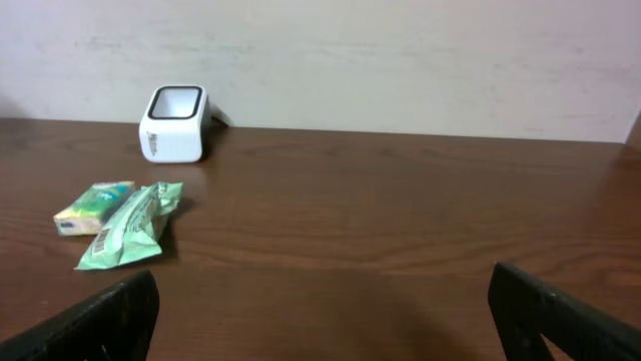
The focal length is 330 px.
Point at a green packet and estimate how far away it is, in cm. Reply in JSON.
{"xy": [125, 242], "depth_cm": 29.8}
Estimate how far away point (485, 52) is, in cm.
51.2
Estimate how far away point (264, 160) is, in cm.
49.7
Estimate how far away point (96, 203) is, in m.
0.34
